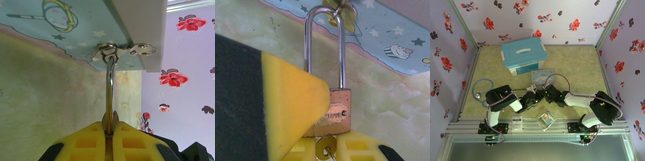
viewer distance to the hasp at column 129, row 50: 0.089 meters
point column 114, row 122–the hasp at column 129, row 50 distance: 0.049 meters
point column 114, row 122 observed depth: 0.085 meters
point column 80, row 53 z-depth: 0.101 meters
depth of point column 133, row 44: 0.082 meters
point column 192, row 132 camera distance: 0.537 meters
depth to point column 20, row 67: 0.073 meters
